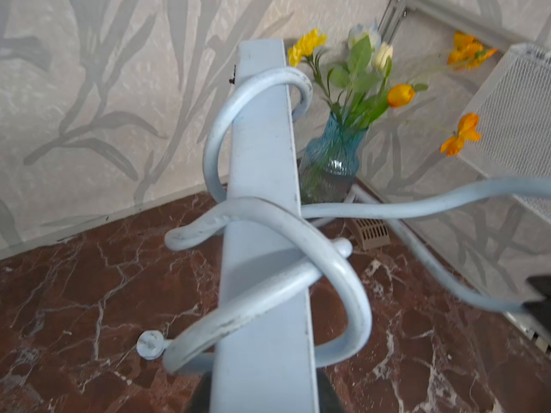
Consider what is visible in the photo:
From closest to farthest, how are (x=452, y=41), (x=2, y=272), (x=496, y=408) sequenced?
(x=2, y=272) < (x=496, y=408) < (x=452, y=41)

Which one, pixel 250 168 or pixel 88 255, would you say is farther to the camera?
pixel 88 255

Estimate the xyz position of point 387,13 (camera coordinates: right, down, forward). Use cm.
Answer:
(26.1, -42.0, 71.1)

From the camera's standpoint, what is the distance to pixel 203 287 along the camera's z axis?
1.609 ft

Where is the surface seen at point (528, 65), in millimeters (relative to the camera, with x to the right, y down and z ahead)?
(449, -234, 545)

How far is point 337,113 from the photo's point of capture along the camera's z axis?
1.928ft

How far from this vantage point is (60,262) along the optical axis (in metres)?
0.454

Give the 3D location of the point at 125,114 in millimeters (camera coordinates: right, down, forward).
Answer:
(-242, -137, 467)

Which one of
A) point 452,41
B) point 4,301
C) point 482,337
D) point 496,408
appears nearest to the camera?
point 4,301

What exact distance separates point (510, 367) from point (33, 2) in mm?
886

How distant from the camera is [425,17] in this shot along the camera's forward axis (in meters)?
0.667

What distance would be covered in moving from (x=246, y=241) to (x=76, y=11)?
415 mm

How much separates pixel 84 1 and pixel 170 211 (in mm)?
330

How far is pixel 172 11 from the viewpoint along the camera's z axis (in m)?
0.419

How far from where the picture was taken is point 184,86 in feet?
1.656

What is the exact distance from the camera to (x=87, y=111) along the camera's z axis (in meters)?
0.426

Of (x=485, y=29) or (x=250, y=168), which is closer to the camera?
(x=250, y=168)

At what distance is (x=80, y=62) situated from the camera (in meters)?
0.384

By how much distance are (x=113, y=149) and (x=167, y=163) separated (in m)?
0.109

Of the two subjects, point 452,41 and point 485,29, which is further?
point 452,41

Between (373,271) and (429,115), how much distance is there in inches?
15.35

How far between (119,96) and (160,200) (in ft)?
0.701

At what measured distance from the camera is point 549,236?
2.011ft
